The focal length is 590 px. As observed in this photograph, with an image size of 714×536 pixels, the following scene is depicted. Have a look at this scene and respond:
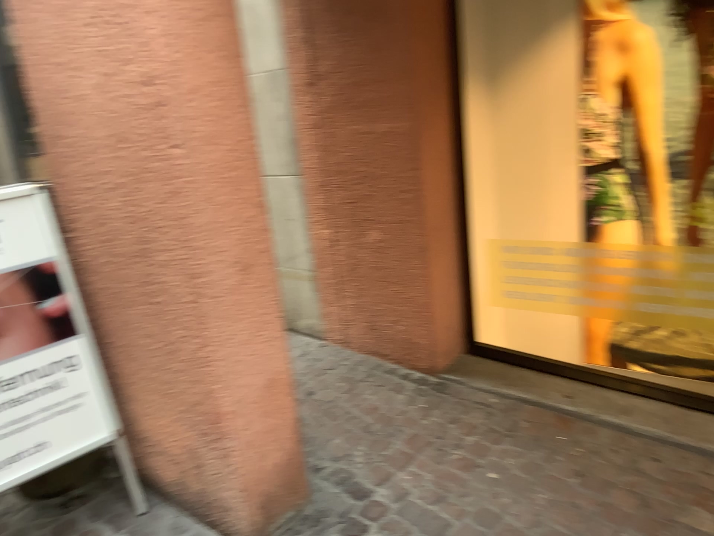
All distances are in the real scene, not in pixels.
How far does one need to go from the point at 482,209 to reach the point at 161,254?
222 cm

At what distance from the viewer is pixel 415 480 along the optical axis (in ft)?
6.87

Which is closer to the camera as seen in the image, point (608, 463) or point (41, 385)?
point (41, 385)

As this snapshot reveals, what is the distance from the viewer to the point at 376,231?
2666 mm

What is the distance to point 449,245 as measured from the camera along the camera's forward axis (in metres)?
3.26

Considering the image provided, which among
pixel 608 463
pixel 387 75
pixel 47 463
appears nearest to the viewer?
pixel 47 463

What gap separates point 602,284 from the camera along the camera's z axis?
2414mm

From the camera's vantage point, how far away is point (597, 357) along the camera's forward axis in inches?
122

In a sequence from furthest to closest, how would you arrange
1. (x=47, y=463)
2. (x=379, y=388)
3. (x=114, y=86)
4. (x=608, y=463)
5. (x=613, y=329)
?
(x=613, y=329)
(x=379, y=388)
(x=608, y=463)
(x=47, y=463)
(x=114, y=86)

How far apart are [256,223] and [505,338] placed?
5.34ft

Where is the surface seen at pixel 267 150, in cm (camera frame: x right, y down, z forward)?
(-42, -59, 296)

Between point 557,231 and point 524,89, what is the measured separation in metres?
0.78

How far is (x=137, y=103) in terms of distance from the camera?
4.91ft

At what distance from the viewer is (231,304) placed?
5.79 ft

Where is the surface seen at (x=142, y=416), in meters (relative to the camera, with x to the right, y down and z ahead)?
(-0.68, 0.48, 1.92)

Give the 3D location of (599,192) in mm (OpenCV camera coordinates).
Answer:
(1256, -382, 2984)

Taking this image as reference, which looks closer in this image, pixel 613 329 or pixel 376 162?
pixel 376 162

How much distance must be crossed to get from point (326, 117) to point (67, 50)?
1.23 m

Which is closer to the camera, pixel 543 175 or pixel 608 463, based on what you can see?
pixel 608 463

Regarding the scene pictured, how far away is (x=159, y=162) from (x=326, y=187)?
1.28m

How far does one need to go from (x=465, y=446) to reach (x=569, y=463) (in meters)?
0.37

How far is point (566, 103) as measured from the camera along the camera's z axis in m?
2.96

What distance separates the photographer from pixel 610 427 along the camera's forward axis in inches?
90.0
